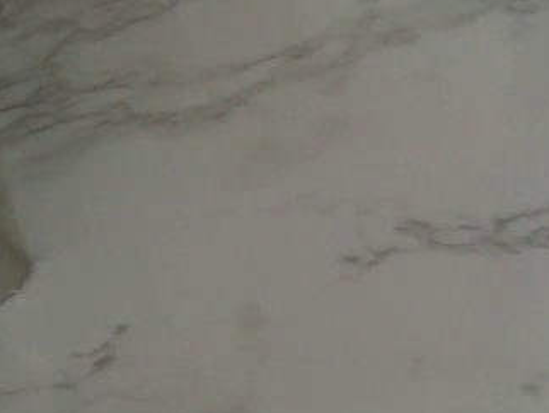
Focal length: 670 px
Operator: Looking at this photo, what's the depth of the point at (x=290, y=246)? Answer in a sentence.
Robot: Seen from the camera, the point at (x=290, y=246) lies at a depth of 20.0 cm.
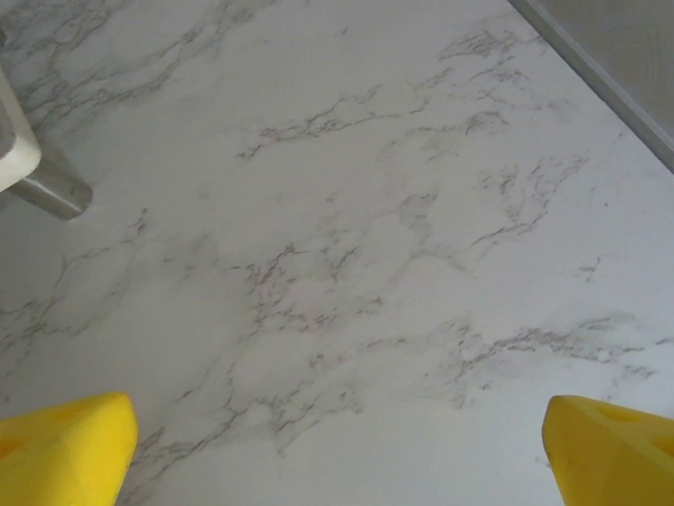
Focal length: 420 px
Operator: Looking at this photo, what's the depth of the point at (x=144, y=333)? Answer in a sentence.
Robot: Seen from the camera, the point at (x=144, y=333) lies at a depth of 22.2 cm.
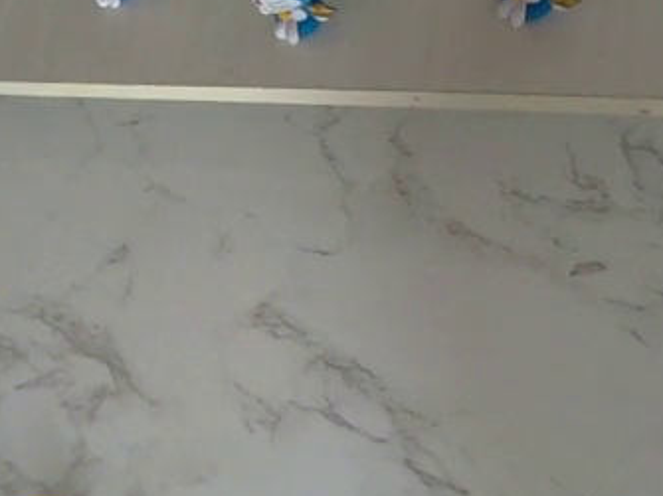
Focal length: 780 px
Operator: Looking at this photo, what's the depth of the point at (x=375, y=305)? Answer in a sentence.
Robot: Seen from the camera, the point at (x=375, y=305) lies at a depth of 35.0 cm.
